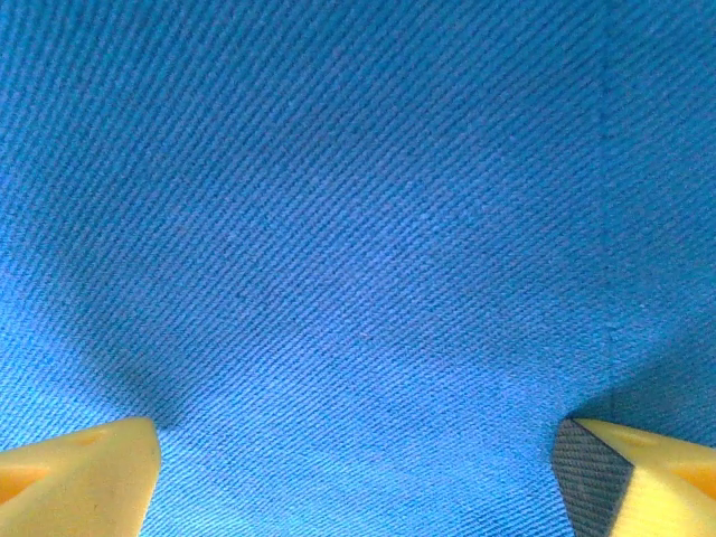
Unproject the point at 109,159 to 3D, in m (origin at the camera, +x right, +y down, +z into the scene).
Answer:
(-0.040, -0.018, 0.070)

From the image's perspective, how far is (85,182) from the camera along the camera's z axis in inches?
2.85

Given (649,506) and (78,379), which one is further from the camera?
(78,379)

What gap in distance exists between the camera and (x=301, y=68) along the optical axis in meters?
0.062

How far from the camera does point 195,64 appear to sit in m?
0.062

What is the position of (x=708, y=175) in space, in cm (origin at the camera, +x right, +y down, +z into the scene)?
(5.3, -1.5, 6.6)

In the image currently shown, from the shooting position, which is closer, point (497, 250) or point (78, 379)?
point (497, 250)

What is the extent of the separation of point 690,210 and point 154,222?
8.8 cm

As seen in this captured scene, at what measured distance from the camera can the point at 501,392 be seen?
8.9 cm

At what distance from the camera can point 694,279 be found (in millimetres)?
74

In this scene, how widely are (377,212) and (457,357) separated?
0.033 m

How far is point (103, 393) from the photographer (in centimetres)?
9.6

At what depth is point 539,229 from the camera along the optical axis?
7.2 cm

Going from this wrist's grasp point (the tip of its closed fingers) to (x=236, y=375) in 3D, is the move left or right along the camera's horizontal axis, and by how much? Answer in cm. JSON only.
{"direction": "left", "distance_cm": 2.6}

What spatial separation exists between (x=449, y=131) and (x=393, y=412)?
0.190 feet

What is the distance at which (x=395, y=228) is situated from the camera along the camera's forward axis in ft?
0.241

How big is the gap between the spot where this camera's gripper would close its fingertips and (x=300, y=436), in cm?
1.4

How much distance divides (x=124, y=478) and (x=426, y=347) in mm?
62

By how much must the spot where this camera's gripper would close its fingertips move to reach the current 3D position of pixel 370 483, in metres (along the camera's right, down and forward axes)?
(0.002, 0.015, 0.011)

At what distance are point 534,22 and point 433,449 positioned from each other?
0.272 feet

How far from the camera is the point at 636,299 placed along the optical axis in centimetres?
7.7

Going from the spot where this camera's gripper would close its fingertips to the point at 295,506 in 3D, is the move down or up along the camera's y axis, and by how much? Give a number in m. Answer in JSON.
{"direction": "down", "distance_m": 0.023}

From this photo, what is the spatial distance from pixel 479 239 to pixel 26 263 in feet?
0.270

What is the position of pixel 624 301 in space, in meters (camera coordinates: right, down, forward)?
(0.047, 0.005, 0.077)

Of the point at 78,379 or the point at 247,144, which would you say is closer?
the point at 247,144
